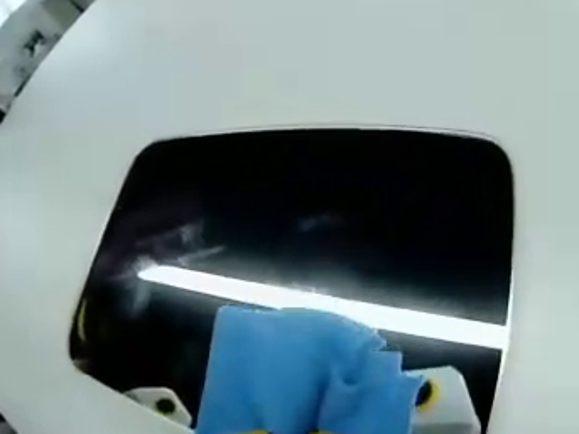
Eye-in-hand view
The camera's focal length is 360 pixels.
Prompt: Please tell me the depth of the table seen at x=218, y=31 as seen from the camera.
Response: roughly 29.6 centimeters

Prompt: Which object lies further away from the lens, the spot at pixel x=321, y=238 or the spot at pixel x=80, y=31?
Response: the spot at pixel x=80, y=31

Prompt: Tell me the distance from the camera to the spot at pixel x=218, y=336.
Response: roughly 13.2 centimeters

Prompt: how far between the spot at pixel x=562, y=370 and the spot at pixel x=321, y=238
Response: roughly 11.9 centimeters

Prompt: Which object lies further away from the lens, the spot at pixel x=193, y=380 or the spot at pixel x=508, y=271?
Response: the spot at pixel x=193, y=380

